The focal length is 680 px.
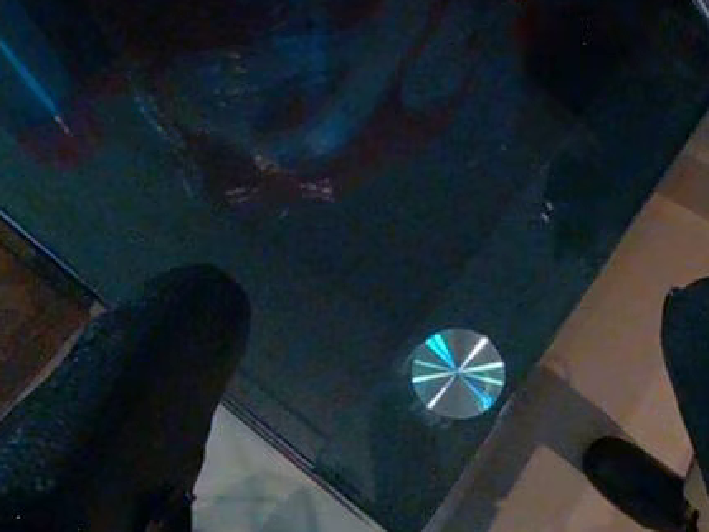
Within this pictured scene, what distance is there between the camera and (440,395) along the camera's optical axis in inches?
7.93

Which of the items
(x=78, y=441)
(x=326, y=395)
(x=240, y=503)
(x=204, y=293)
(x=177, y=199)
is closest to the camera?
(x=78, y=441)

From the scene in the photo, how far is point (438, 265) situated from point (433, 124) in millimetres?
56

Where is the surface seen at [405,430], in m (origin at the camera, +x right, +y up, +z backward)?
(0.015, -0.049, -0.199)

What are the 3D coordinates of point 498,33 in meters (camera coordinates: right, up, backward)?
(0.055, 0.089, -0.253)

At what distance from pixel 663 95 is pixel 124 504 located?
230mm

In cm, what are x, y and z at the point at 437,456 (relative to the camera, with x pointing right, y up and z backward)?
(2.4, -5.6, -19.4)

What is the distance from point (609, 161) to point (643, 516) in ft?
1.93

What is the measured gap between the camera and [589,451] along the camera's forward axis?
721 mm

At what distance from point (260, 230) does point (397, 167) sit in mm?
53

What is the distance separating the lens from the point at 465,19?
0.845 ft

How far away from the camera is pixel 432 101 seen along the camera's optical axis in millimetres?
245

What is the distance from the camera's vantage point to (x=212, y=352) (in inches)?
3.46

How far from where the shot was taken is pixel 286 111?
251 millimetres

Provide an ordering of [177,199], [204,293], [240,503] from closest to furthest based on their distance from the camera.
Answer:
[204,293], [177,199], [240,503]

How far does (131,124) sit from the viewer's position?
0.26 meters

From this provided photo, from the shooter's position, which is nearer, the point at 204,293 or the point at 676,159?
the point at 204,293

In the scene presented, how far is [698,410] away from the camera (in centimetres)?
8.7

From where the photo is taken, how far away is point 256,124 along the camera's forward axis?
25.0cm

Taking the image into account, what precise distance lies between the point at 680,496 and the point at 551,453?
137mm

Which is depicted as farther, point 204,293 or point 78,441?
point 204,293
